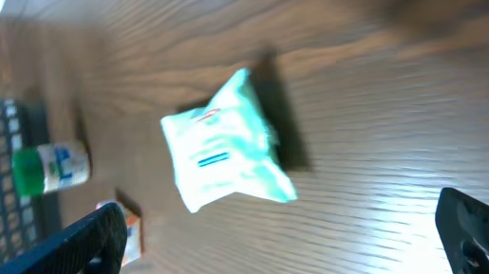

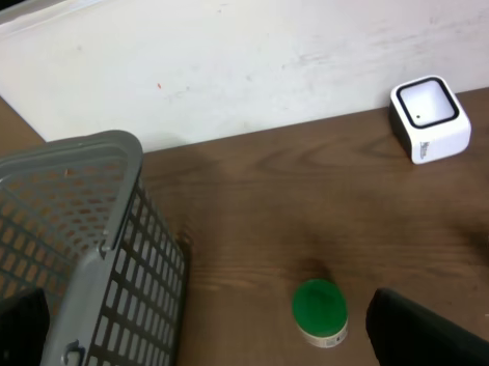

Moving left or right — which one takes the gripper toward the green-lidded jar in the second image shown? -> Right
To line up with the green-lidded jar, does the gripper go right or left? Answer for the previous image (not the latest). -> Left
